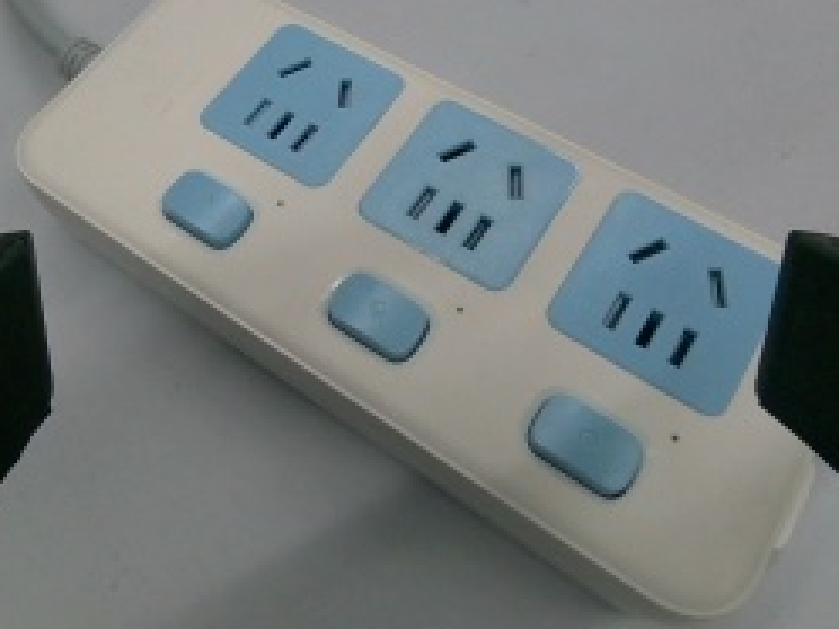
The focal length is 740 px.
Lengthwise, the blue switch at (580,441) comes in at around 0.7 in.
The width across the blue switch at (580,441) works out to 0.4 in.
The power strip at (488,295) and the blue switch at (580,441) are 1.2 in apart.
From where the picture was taken, the blue switch at (580,441) is about 4.8 in away.
